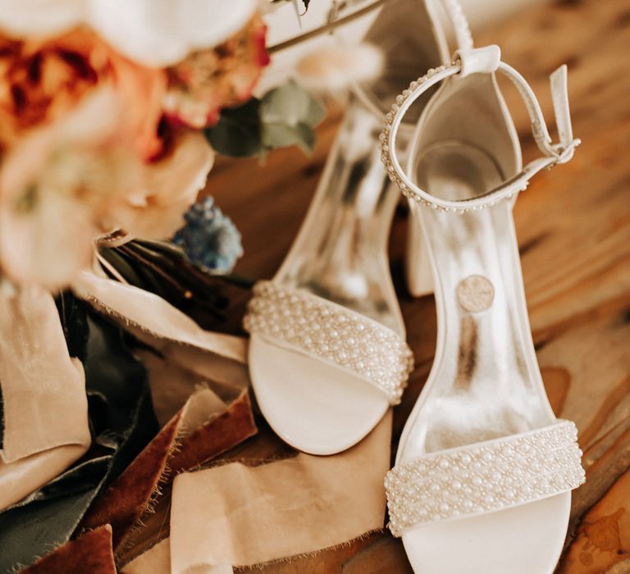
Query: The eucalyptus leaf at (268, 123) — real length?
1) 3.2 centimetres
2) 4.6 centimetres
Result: 2)
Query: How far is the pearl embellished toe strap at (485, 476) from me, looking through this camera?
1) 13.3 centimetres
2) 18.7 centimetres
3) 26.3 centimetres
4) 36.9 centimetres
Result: 4)
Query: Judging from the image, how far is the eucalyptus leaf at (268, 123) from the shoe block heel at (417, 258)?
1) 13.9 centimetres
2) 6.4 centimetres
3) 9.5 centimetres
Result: 1)
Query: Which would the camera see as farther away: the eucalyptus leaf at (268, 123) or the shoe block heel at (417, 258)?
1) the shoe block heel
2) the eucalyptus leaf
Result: 1)
